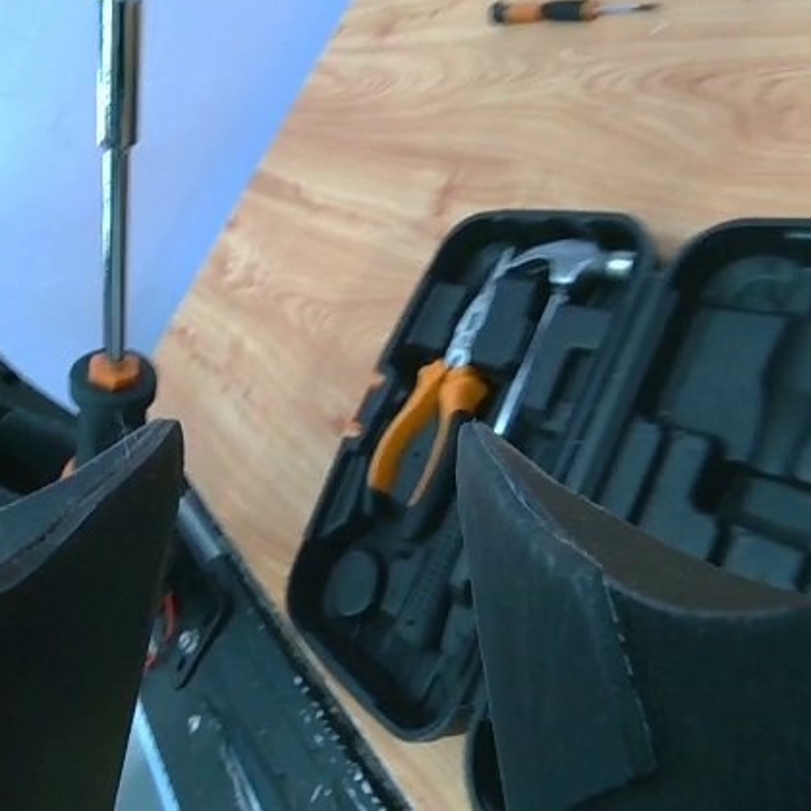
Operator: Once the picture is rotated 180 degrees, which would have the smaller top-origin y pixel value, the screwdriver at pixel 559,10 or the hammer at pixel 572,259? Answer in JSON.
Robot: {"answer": "the hammer"}
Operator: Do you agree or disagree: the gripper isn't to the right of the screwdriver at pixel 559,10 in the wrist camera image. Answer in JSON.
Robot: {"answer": "agree"}
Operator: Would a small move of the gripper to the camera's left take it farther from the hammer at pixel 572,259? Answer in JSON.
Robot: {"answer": "yes"}
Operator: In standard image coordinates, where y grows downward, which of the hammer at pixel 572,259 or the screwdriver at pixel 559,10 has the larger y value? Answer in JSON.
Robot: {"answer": "the hammer"}
